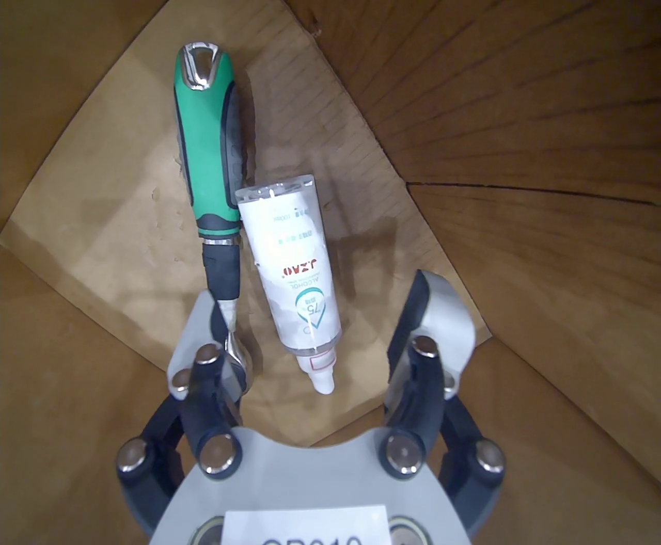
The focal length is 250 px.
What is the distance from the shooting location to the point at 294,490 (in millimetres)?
52

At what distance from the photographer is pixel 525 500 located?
117mm

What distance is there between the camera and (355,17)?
78 millimetres

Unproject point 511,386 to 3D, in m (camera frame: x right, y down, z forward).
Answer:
(0.125, 0.075, 0.161)

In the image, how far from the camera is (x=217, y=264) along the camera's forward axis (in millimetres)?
143

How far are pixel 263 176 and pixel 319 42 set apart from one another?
0.237 feet

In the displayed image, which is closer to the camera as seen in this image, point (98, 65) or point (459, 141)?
point (459, 141)

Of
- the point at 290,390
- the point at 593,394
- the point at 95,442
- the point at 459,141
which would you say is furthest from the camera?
the point at 290,390

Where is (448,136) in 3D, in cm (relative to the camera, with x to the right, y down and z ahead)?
(4.2, -4.6, 8.2)

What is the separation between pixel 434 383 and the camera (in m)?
0.069

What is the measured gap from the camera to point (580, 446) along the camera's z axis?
117 millimetres

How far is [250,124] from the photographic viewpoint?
0.430ft

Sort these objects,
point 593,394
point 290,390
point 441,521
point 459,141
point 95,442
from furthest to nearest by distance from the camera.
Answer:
point 290,390 > point 95,442 > point 593,394 > point 459,141 > point 441,521

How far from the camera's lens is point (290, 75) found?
124 millimetres

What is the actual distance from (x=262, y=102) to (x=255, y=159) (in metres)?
0.029

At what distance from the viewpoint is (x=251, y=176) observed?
0.141 m

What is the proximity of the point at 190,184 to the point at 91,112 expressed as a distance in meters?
0.072

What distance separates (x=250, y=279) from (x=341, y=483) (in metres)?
0.132

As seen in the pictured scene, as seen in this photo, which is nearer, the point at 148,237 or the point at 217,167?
the point at 217,167

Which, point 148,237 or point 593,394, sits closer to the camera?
point 593,394

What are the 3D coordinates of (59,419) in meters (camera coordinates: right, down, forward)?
(-0.139, 0.076, 0.122)

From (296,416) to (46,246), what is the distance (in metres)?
0.218
